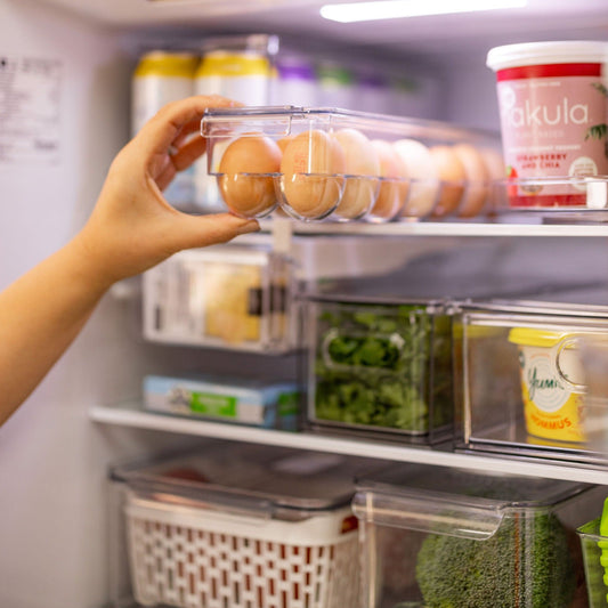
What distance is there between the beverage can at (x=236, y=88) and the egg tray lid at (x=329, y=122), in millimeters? Around 179 millimeters.
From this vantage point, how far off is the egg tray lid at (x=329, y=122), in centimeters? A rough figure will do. Approximately 101 centimeters.
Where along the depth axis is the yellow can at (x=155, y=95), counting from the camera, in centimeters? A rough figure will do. The yellow can at (x=155, y=95) sits about 119 centimeters away.
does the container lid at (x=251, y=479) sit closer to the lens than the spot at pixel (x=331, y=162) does No.
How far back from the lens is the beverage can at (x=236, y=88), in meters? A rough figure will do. Around 1.16 meters.
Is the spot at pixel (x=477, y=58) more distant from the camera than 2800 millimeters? No.
